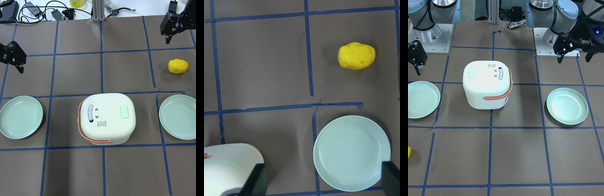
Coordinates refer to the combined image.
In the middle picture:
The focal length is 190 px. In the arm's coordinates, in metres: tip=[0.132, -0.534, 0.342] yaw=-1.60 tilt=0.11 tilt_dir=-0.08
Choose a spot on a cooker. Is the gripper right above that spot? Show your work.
Cooker: at (218, 167)
Going straight down, the gripper lands at: (313, 121)
Error right in the picture ~ -0.173 m
Error up in the picture ~ -0.059 m
Picture right, in the arm's axes = (cos(yaw), sin(yaw)) = (cos(-1.60), sin(-1.60)) = (-0.029, -1.000)
Picture up, in the arm's axes = (-sin(yaw), cos(yaw)) = (1.000, -0.029)
Move = error right * picture right + error up * picture up = -0.173 * (-0.029, -1.000) + (-0.059) * (1.000, -0.029) = (-0.054, 0.175) m
Target = tip + move = (0.132, -0.534) + (-0.054, 0.175) = (0.078, -0.359) m
Distance to move = sqrt((-0.054)**2 + 0.175**2) = 0.183 m
Lined up (within 0.02 m)? 0.183 >= 0.02, so no
